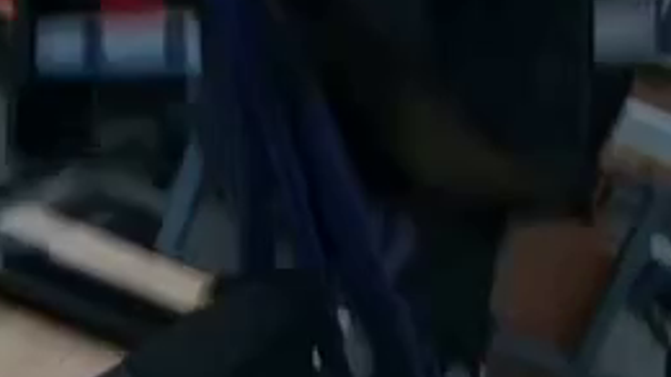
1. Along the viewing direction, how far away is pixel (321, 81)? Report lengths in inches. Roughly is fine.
Close to 5 inches.
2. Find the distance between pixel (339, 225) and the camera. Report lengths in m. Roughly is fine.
Roughly 0.12 meters from the viewpoint.
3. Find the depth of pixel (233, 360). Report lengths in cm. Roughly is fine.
Roughly 8 centimeters from the viewpoint.
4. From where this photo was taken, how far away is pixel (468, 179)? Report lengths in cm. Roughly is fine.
Its depth is about 14 centimeters.
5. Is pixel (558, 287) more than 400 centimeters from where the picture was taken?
nope
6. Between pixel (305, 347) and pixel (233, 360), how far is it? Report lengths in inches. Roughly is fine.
Roughly 1 inch in a straight line.
